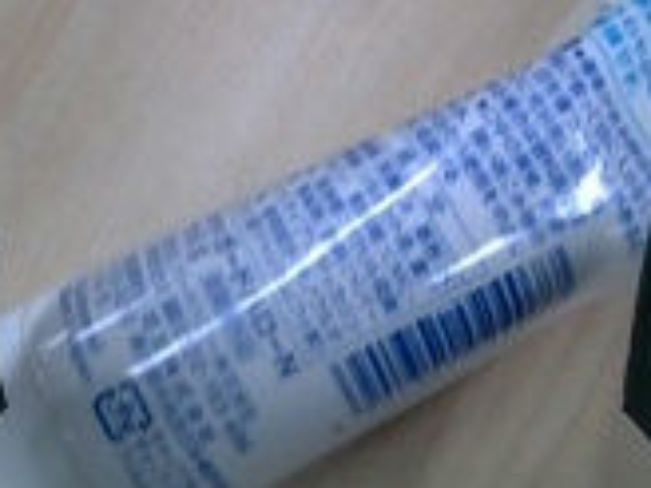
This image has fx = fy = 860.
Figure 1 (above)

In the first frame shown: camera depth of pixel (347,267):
4 inches
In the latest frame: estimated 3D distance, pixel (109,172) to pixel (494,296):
3 inches
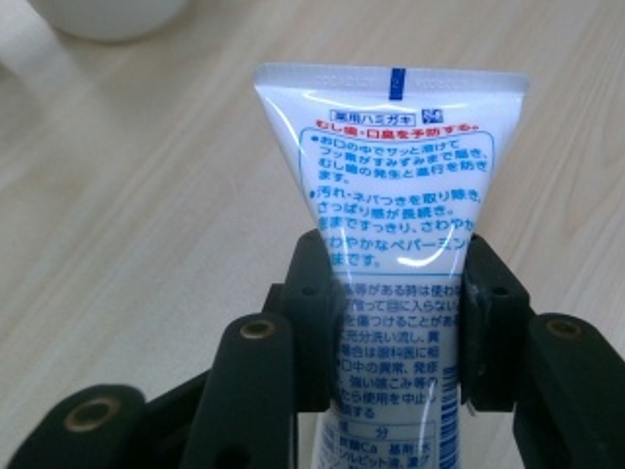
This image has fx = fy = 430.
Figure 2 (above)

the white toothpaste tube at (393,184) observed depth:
3 inches
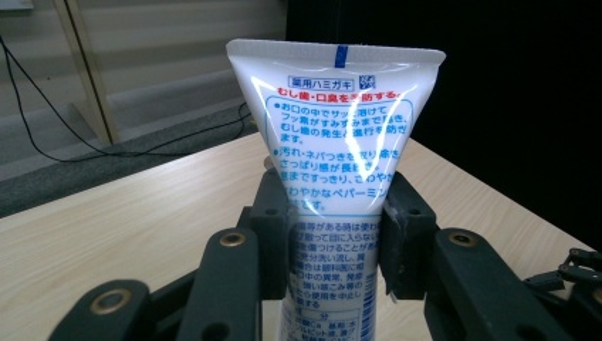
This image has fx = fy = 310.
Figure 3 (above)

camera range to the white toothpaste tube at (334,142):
3 inches
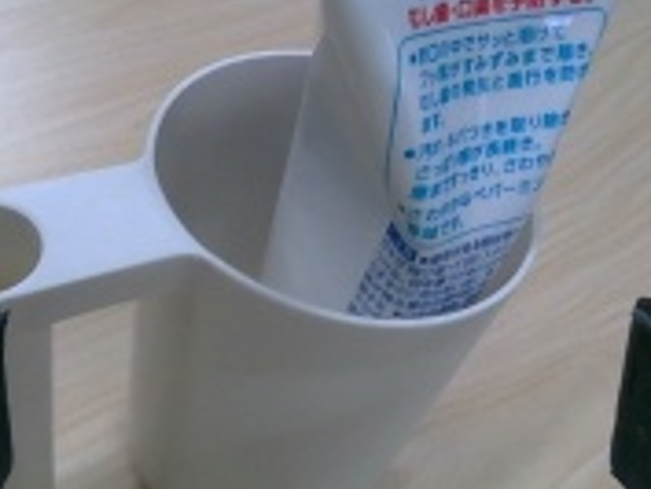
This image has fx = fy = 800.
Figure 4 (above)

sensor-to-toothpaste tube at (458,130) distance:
5 inches
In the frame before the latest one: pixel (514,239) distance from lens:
16 inches
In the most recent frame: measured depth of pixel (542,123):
5 inches
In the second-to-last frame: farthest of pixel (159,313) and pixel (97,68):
pixel (97,68)
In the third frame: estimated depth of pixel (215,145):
61 inches
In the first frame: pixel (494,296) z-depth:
4 inches
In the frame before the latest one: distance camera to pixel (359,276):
3 inches
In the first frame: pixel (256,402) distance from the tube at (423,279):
1 inch
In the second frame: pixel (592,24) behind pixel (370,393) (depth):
5 inches
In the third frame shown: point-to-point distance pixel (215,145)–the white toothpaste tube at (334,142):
61 inches
